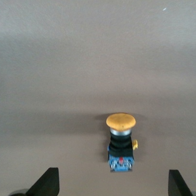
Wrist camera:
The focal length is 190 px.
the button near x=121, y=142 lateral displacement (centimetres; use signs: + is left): -0.5
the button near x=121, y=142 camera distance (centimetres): 24.8
